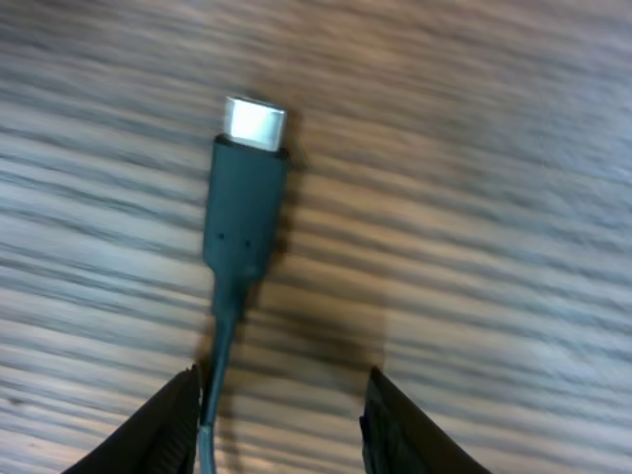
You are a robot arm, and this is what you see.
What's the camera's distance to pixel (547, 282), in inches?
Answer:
The depth is 3.2 inches.
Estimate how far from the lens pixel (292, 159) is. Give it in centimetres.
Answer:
Around 7.3 centimetres.
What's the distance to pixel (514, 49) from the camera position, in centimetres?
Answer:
The depth is 6.4 centimetres.
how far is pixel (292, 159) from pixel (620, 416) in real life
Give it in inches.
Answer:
Straight line: 3.6 inches.
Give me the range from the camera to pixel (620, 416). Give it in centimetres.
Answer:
Roughly 9.8 centimetres from the viewpoint.
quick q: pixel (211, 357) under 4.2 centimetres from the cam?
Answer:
no
